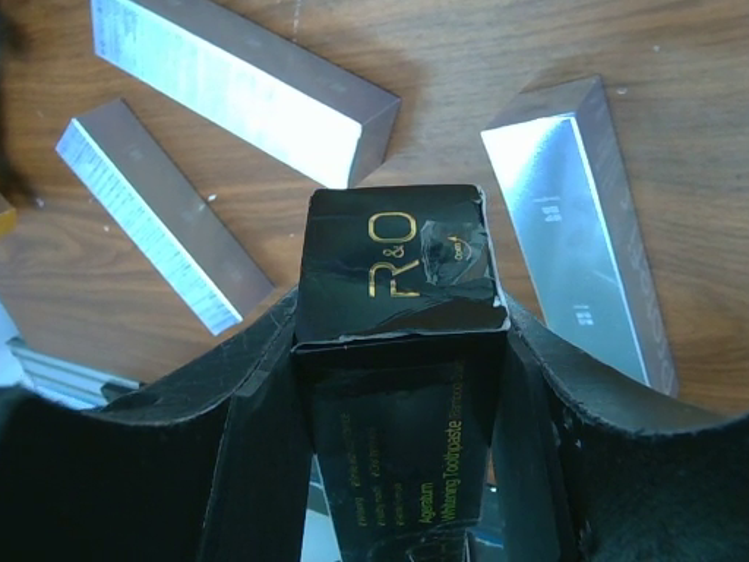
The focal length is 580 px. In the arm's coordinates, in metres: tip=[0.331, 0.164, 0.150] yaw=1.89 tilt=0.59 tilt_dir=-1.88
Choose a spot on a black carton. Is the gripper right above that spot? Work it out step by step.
Black carton: at (401, 312)
Spot straight below the gripper: (522, 153)
Gap right in the image ≈ 0.017 m, after correcting for the viewing angle (in raw pixels, the point is left of the landing spot)
Gap up in the image ≈ 0.022 m, after correcting for the viewing angle (in raw pixels, the point is below the landing spot)
Image right, in the arm's axes = (cos(yaw), sin(yaw)) = (cos(1.89), sin(1.89)) = (-0.314, 0.949)
Image up, in the arm's axes = (-sin(yaw), cos(yaw)) = (-0.949, -0.314)
Move = gap right * image right + gap up * image up = 0.017 * (-0.314, 0.949) + 0.022 * (-0.949, -0.314) = (-0.026, 0.009) m
Target = tip + move = (0.331, 0.164) + (-0.026, 0.009) = (0.305, 0.173) m
Distance to move = sqrt((-0.026)^2 + 0.009^2) = 0.028 m
Lined up (within 0.02 m)? 0.028 >= 0.02, so no
